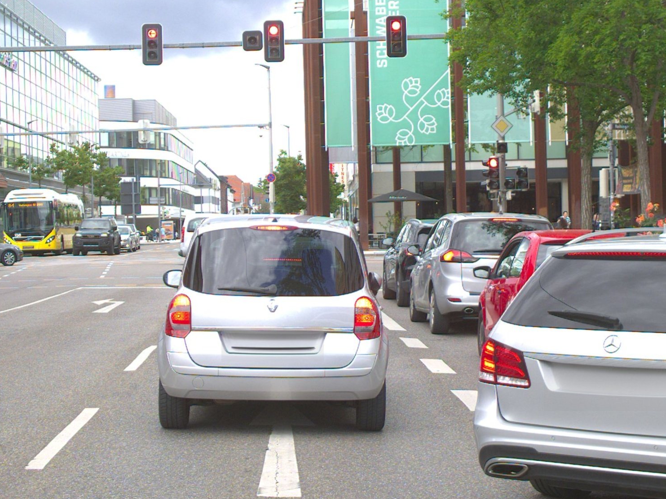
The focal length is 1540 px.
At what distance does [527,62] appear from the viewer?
30.6 metres

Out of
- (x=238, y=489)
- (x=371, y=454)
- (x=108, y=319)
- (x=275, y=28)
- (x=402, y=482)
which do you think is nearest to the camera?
(x=238, y=489)

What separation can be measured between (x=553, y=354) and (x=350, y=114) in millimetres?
61774

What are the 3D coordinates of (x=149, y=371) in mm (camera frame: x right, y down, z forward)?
(-1837, 1213, 15362)

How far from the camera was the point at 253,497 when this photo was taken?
27.9ft

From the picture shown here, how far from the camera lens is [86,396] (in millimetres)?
13155

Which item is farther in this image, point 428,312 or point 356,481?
point 428,312

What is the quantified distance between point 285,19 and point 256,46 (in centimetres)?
99

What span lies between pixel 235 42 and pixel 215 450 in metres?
29.3

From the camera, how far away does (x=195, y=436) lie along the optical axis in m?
11.0

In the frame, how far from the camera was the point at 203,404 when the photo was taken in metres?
11.2

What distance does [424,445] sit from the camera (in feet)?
34.8

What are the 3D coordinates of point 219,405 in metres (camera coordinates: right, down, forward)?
(-0.84, 1.15, 11.35)

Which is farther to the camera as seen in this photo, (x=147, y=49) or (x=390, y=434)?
(x=147, y=49)

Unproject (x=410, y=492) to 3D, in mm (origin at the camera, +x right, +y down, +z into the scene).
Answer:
(448, 1394, 8912)

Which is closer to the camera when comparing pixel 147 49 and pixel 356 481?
pixel 356 481

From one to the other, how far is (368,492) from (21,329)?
43.1ft

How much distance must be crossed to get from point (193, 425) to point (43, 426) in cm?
126

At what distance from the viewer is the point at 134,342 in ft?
61.6

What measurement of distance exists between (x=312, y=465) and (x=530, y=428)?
254cm

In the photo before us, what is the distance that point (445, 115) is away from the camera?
2713 inches

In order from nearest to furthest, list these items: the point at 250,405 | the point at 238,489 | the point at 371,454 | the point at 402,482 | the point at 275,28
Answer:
the point at 238,489
the point at 402,482
the point at 371,454
the point at 250,405
the point at 275,28

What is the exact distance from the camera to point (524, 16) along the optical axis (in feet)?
90.8
